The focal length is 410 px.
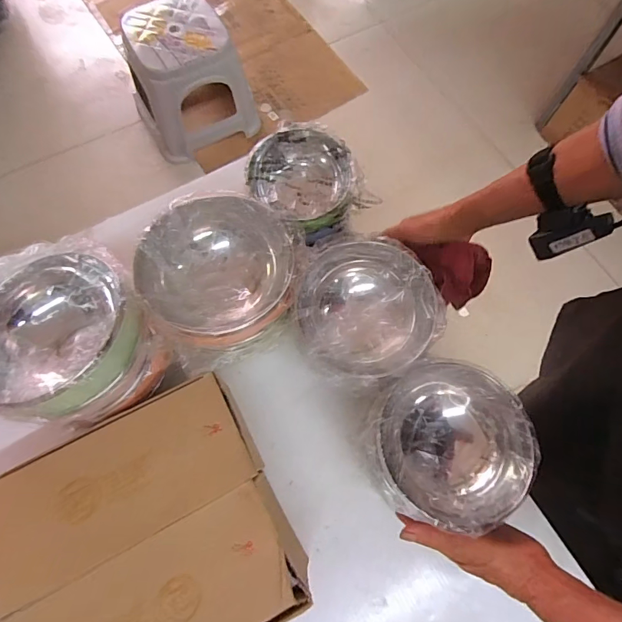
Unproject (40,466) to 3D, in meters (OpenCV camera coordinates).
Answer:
(-0.272, 0.157, 0.412)

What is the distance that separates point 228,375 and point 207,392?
4.82 inches

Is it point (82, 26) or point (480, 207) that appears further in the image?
point (82, 26)

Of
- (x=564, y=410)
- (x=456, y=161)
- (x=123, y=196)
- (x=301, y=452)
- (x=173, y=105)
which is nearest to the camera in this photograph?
(x=301, y=452)

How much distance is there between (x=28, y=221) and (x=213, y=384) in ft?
3.294

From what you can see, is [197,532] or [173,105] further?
[173,105]

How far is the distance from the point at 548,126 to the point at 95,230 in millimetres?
1367

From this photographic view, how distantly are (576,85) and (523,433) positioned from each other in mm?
1258

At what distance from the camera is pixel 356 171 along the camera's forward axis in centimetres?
47.9

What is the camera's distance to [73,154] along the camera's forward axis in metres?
1.199

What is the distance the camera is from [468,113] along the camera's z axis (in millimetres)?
1396

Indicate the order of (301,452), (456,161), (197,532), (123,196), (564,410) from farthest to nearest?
1. (456,161)
2. (123,196)
3. (564,410)
4. (301,452)
5. (197,532)

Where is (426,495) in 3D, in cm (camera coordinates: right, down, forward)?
(11.2, 18.0, 40.0)

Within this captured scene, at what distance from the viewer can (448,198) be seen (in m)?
1.341

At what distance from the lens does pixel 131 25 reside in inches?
42.57

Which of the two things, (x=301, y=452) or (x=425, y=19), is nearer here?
(x=301, y=452)

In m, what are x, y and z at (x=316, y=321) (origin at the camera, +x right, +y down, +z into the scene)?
(0.006, 0.012, 0.456)

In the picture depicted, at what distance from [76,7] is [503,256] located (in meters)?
1.705

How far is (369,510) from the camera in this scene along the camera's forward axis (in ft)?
1.725

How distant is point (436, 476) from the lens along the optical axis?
0.434 meters

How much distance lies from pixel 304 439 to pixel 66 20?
68.37 inches

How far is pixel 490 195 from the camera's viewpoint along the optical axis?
17.96 inches

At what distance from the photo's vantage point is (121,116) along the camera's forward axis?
4.403ft
